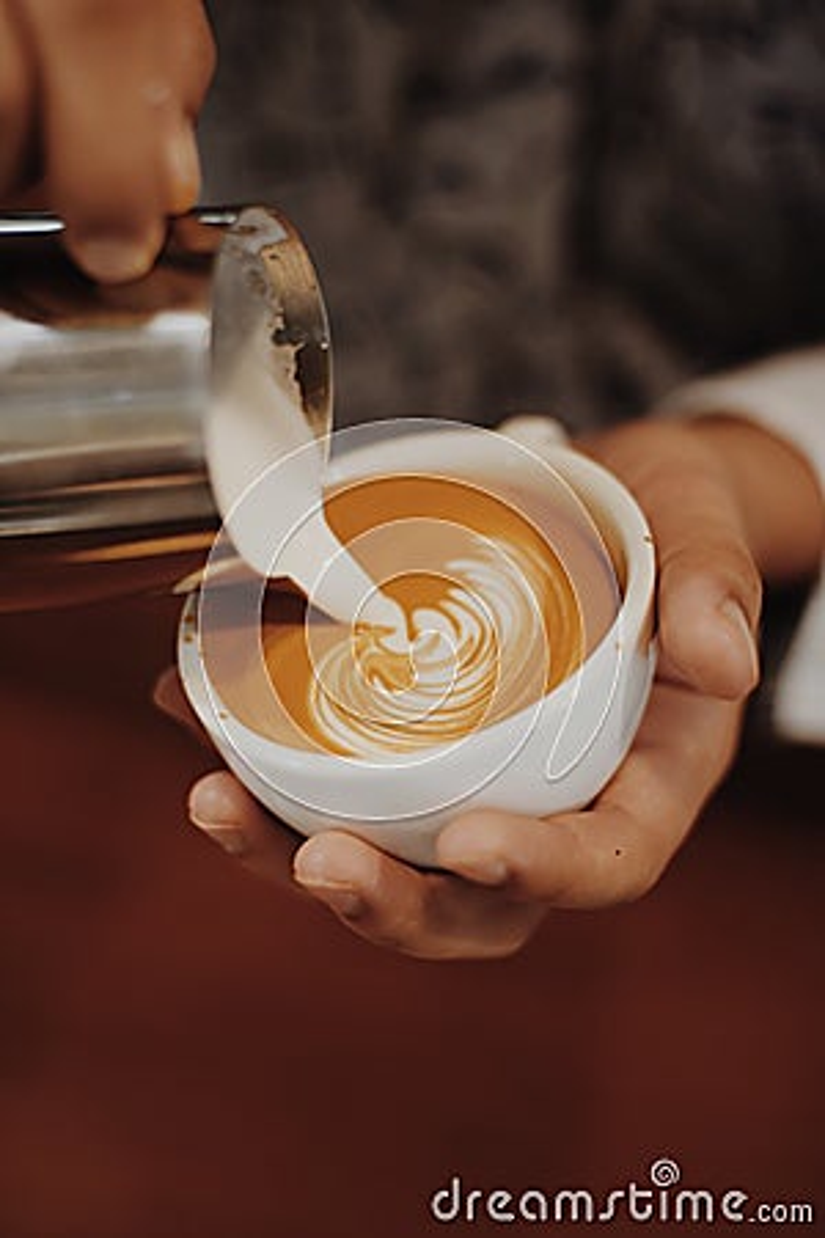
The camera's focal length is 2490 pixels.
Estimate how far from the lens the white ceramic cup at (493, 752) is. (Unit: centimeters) Close to 51.5 cm.
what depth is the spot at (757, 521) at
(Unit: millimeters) Estimated at 695 mm.
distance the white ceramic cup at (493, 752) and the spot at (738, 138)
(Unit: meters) The distance is about 0.302 m.
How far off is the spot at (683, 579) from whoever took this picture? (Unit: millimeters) The spot at (683, 579) sits about 543 mm away.
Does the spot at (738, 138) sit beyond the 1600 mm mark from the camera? nope
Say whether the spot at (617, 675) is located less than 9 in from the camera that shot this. nope
